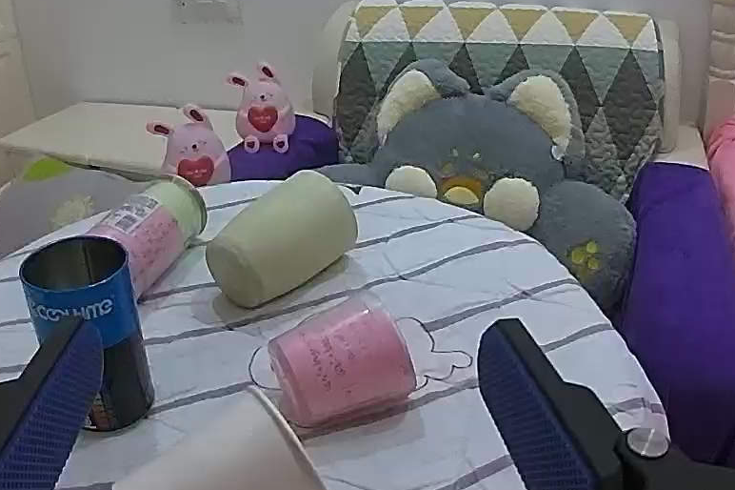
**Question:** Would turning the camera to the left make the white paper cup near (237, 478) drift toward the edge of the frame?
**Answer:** no

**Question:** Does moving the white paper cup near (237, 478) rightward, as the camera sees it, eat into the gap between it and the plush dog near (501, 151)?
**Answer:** yes

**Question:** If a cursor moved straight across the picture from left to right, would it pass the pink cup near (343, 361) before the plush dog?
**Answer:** yes

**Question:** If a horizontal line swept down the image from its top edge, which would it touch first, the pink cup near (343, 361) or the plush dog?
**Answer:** the plush dog

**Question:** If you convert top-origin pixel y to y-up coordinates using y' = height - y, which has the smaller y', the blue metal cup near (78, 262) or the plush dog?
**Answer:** the blue metal cup

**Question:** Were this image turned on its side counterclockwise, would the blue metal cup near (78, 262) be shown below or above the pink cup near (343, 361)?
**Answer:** below

